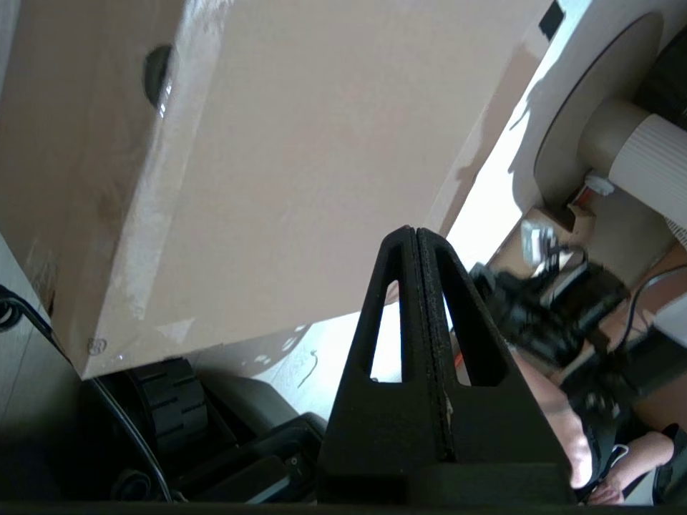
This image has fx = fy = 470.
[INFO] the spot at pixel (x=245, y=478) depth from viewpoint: 40.0 centimeters
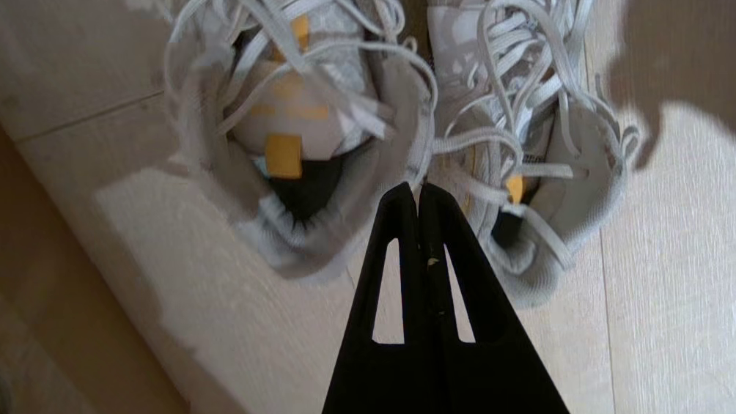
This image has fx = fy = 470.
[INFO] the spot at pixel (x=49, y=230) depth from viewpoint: 29.0 centimeters
